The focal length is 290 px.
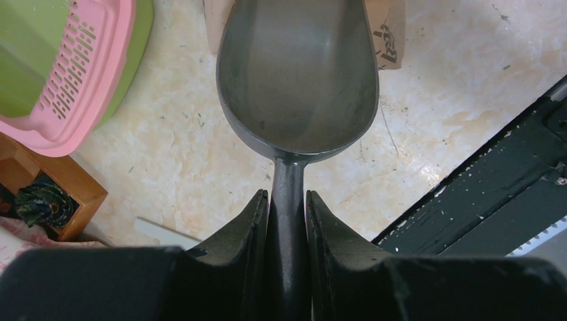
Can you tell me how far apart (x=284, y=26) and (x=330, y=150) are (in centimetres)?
8.3

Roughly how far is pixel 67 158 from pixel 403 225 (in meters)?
0.535

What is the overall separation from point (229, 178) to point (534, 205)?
1.246 ft

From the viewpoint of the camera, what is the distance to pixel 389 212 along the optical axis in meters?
0.379

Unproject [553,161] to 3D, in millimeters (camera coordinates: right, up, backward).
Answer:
(289, -1, -311)

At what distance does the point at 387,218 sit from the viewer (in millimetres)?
382

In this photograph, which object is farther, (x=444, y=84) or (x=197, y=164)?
(x=197, y=164)

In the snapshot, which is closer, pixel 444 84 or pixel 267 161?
pixel 444 84

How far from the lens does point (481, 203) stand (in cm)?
34.4

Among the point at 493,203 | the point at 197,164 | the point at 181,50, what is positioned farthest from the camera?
the point at 197,164

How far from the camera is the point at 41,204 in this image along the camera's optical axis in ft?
1.437

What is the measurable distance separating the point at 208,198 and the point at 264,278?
352 millimetres

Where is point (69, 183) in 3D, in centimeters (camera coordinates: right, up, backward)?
(-34.3, -3.6, -44.9)

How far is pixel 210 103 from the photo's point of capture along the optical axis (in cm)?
39.1

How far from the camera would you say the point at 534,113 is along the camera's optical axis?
303 mm

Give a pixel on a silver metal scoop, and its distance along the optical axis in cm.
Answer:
(297, 74), 16.6 cm

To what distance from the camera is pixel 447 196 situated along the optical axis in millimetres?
353

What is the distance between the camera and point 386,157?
357mm

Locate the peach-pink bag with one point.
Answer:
[391,34]
